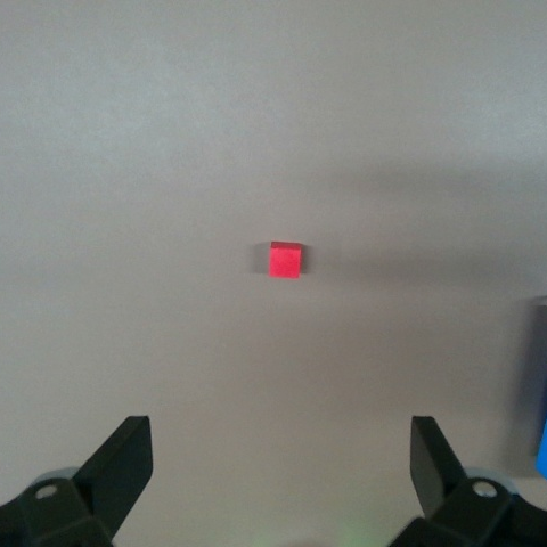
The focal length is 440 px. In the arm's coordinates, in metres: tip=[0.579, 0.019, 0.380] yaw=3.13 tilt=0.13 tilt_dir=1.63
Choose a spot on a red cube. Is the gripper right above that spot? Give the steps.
Red cube: at (285, 256)
Where the gripper would land: (298, 267)
Offset right in the image ~ -0.014 m
Offset up in the image ~ 0.012 m
Image right, in the arm's axes = (cos(yaw), sin(yaw)) = (cos(3.13), sin(3.13)) = (-1.000, 0.012)
Image up, in the arm's axes = (-sin(yaw), cos(yaw)) = (-0.012, -1.000)
Move = offset right * image right + offset up * image up = -0.014 * (-1.000, 0.012) + 0.012 * (-0.012, -1.000) = (0.014, -0.012) m
Target = tip + move = (0.579, 0.019) + (0.014, -0.012) = (0.593, 0.007) m
Length of the move = sqrt(0.014**2 + (-0.012)**2) = 0.018 m
Lined up (within 0.02 m)? 0.018 < 0.02, so yes
